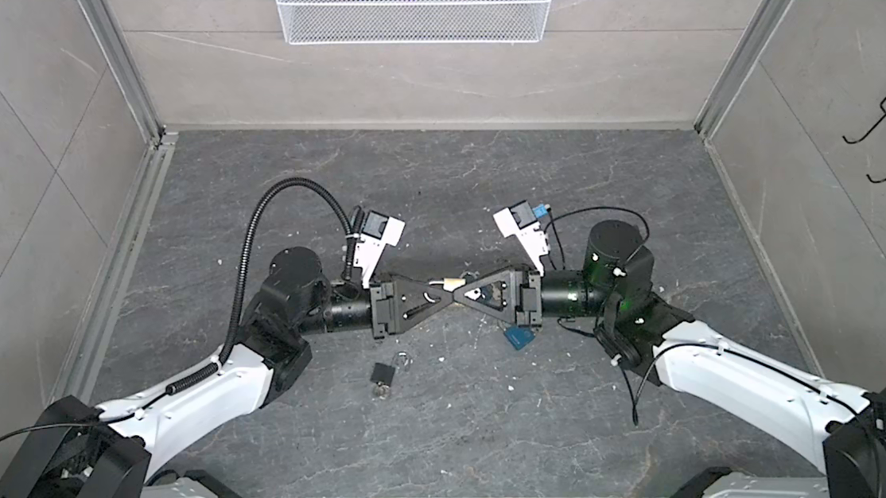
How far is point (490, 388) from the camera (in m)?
0.88
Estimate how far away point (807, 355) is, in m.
0.97
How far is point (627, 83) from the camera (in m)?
1.19
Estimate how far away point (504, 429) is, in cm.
84.7
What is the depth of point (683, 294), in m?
0.99
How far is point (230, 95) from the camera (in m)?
1.20
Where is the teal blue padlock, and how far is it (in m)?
(518, 337), 0.919 m
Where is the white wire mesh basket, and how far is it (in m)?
(317, 1), 0.956 m
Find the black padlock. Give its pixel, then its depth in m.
(382, 374), 0.891 m
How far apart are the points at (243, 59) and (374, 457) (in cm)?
75.0
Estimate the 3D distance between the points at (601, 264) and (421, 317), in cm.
21.8
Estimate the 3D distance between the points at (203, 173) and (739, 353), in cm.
95.9
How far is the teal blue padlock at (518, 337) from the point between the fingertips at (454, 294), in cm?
25.6
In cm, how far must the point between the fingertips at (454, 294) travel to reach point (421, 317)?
5.1
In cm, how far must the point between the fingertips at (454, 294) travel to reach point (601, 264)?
18.3
